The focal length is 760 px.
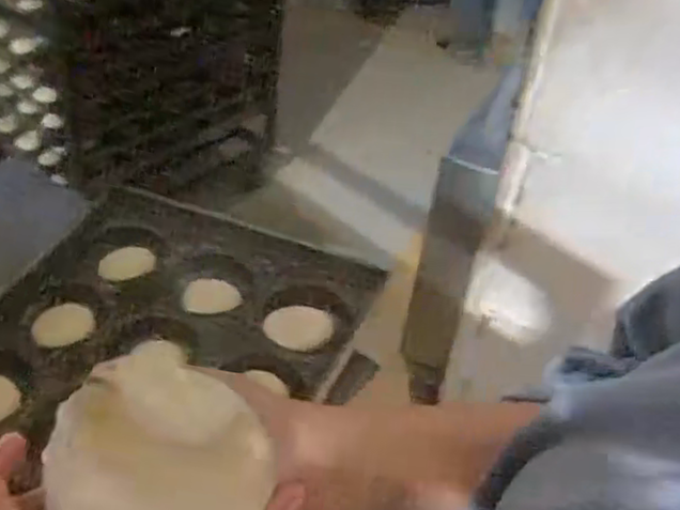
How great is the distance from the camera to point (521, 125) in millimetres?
949

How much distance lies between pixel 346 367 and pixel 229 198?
5.094ft

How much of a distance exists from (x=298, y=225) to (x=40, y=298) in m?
1.430

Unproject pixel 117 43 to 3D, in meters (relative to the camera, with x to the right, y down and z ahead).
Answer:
(-0.554, -0.519, 1.817)

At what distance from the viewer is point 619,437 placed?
0.821ft

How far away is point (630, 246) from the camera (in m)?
1.008

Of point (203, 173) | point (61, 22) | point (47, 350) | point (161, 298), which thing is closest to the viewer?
point (47, 350)

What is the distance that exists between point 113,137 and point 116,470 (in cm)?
190.9

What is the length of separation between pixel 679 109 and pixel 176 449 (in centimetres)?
78.9

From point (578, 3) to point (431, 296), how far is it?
2.726 feet

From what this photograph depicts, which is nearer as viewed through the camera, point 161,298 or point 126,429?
point 126,429

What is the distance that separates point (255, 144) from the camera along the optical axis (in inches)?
92.82

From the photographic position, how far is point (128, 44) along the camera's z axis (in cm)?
182.8

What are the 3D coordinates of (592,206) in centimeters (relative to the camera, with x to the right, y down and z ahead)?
(31.2, -5.9, 98.8)

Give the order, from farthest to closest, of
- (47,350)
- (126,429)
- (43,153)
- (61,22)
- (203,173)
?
(203,173) > (43,153) > (61,22) > (47,350) > (126,429)

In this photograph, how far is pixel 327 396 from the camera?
0.772 metres

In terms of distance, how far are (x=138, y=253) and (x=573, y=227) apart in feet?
1.815

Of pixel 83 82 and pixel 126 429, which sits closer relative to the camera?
pixel 126 429

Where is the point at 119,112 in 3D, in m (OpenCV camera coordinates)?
(-0.601, -0.382, 1.991)

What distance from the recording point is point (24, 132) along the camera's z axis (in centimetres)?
197.0

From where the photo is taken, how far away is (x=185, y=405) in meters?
0.277

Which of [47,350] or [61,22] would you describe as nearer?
[47,350]

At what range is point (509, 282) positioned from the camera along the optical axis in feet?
3.491
